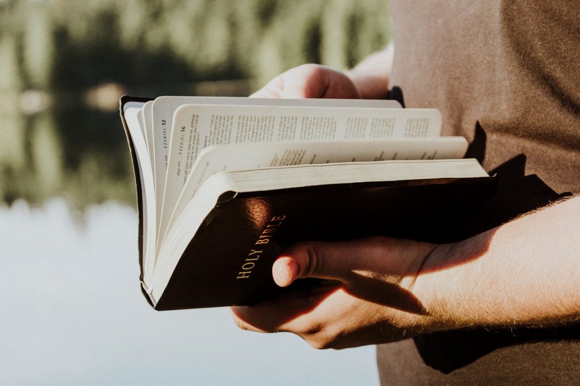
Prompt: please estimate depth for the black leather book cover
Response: 62.9 cm.

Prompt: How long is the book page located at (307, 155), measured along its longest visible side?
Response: 19.3 cm.

